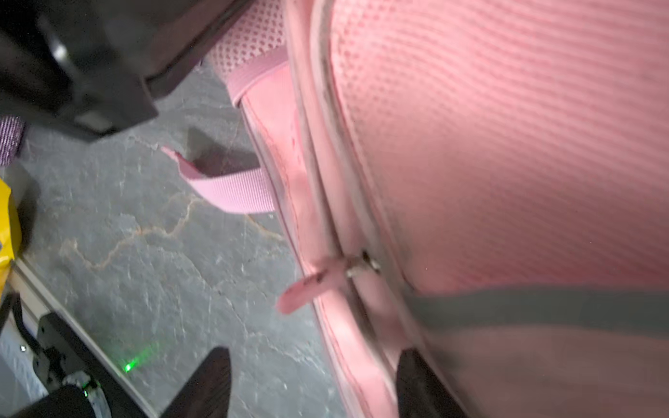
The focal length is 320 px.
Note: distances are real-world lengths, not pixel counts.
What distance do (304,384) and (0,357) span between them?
37.8 cm

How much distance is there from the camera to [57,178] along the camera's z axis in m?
0.290

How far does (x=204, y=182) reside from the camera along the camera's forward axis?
0.189 meters

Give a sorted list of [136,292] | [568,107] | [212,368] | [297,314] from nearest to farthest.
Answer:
1. [568,107]
2. [212,368]
3. [297,314]
4. [136,292]

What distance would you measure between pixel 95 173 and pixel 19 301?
0.186 m

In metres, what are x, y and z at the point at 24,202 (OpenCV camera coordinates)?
(-0.321, -0.006, 0.321)

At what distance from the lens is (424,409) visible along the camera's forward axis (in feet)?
0.245

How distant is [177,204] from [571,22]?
23.3cm

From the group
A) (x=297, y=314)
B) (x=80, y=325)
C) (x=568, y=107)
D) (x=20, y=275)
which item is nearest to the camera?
(x=568, y=107)

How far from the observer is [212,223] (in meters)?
0.217

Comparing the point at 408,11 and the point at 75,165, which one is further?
the point at 75,165

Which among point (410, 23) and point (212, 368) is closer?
point (410, 23)

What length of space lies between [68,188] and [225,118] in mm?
195

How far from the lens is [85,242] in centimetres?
28.3

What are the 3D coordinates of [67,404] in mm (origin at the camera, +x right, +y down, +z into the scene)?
(-220, 149, 271)

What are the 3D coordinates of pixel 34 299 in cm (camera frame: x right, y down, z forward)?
(-31.3, 8.7, 33.4)

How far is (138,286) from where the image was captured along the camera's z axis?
26.0 centimetres

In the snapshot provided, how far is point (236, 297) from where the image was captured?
0.217m

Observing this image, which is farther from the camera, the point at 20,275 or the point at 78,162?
the point at 20,275

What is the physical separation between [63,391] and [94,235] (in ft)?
0.401

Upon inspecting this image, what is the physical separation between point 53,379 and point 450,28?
0.414 metres

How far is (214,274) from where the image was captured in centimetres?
22.3

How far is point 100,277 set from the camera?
0.918 ft
